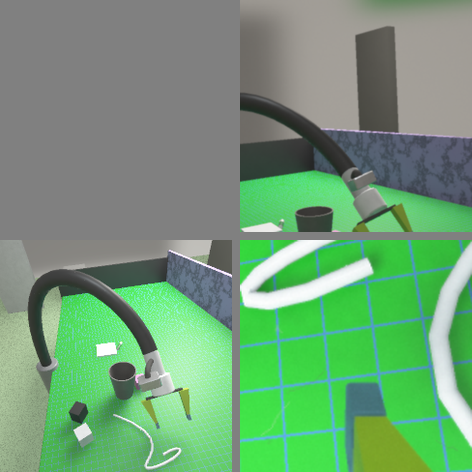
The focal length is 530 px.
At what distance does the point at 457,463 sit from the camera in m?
0.170

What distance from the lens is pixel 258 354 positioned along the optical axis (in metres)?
0.190

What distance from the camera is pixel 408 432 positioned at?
0.572 feet

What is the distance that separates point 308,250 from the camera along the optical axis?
0.194m

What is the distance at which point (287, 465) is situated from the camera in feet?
0.580
